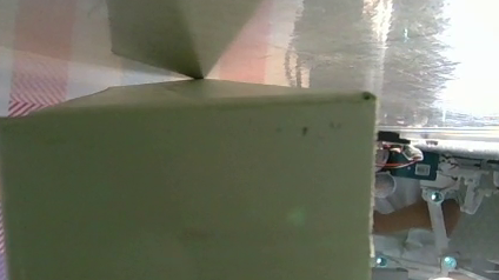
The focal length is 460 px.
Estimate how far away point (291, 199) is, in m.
0.05
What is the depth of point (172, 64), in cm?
16.2
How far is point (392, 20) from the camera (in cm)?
8.3
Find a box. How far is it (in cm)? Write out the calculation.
Position in the image: (186, 218)
Edge pixels: (7, 257), (368, 257)
Apparent span = 368 - 7 = 361 px
Real span ≈ 4.1 cm
Distance from the camera = focal length * real span / apparent span = 460 * 4.1 / 361 = 5.2 cm
